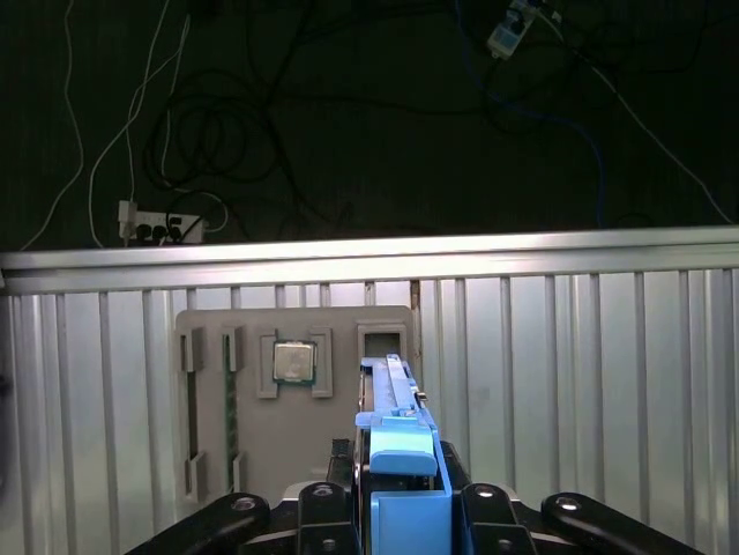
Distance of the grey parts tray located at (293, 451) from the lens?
Its depth is about 397 millimeters.
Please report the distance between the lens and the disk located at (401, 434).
Depth: 131 millimeters.
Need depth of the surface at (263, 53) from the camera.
1243 millimeters or so.
